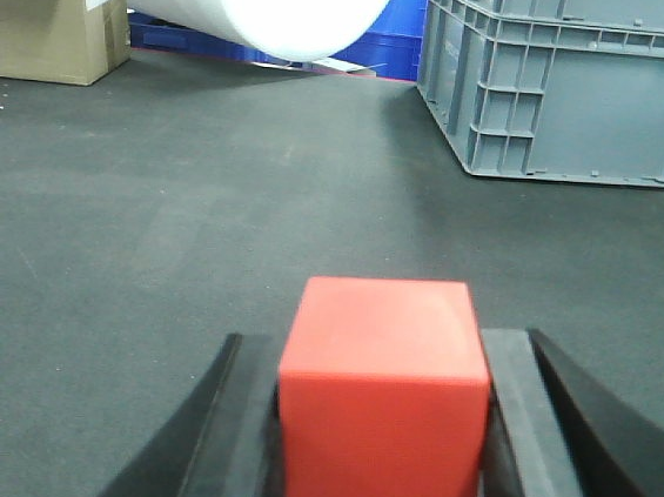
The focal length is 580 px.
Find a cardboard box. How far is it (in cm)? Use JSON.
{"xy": [64, 19], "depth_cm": 103.4}
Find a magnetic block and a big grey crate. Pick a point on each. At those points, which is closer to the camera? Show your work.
Magnetic block: at (384, 373), depth ≈ 8.6 cm
Big grey crate: at (542, 101), depth ≈ 82.4 cm
Depths: 8.6 < 82.4
Closer: magnetic block
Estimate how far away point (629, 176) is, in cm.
88.3
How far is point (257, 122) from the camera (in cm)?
100.3
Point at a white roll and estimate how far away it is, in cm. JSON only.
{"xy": [296, 5], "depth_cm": 119.8}
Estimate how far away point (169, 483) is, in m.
0.070
